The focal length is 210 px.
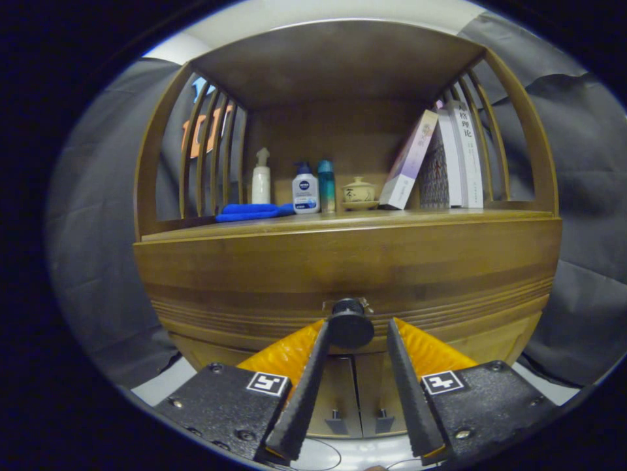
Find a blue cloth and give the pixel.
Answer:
[249, 211]

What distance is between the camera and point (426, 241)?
153mm

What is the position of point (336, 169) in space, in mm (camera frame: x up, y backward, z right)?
(188, -496, 50)

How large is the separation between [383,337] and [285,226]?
143 mm

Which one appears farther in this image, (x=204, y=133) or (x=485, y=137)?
(x=204, y=133)

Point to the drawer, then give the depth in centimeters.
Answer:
(347,275), 16.6 centimeters

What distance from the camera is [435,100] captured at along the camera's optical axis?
1.263ft

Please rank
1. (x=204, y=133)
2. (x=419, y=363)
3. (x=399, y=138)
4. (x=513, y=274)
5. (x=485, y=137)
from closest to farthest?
(x=419, y=363) → (x=513, y=274) → (x=485, y=137) → (x=204, y=133) → (x=399, y=138)

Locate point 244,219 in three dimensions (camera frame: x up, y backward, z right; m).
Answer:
(0.034, -0.386, -0.133)

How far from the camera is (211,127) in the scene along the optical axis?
13.98 inches

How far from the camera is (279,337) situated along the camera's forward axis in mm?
182

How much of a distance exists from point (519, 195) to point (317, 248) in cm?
93.4

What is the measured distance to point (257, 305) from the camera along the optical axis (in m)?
0.182

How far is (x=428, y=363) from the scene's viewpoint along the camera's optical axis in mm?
72

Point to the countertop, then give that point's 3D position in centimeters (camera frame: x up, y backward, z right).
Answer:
(458, 214), at (2.2, -15.3, 12.7)

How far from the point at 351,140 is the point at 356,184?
0.524 ft

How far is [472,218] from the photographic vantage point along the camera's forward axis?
148mm

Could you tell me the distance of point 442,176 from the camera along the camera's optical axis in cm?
33.3

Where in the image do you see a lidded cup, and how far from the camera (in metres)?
[358, 193], 0.421 metres

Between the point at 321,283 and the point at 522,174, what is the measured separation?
95.0 cm

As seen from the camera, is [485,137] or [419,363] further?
[485,137]
